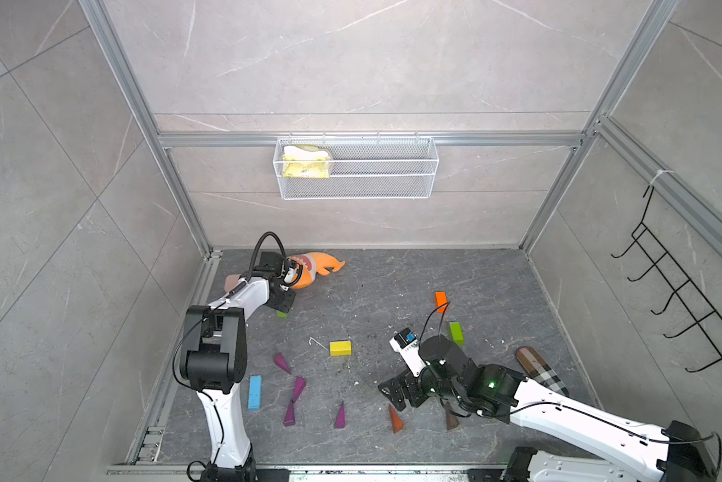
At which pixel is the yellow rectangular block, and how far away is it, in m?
(345, 348), 0.951 m
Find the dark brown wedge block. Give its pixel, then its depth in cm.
(452, 421), 82.0 cm
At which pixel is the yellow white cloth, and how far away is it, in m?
(299, 161), 0.884 m
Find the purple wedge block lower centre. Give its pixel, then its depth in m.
(340, 419), 0.832 m
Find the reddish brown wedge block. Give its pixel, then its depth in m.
(397, 423), 0.824 m
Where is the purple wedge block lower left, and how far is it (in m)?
(289, 420), 0.827 m
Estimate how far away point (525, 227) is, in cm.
120.6
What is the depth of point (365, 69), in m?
0.809
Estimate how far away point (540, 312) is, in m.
1.054
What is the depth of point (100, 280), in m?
0.755
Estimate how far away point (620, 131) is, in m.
0.824
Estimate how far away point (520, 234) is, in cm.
124.1
